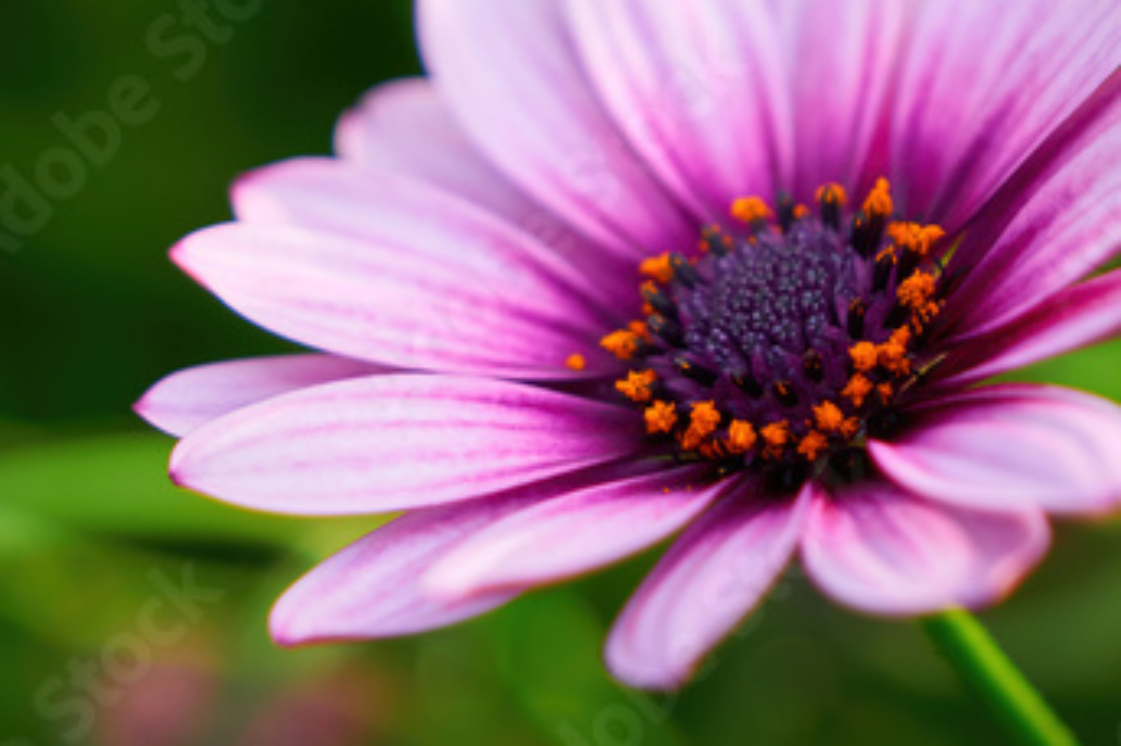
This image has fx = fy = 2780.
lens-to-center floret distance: 13.2 centimeters
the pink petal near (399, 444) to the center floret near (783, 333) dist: 2.4 centimeters
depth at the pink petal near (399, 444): 11.6 centimeters
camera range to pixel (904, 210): 13.8 centimeters
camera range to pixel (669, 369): 13.5 centimeters
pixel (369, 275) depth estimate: 12.8 centimeters
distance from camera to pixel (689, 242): 14.3 centimeters
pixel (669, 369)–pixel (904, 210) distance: 1.4 centimeters
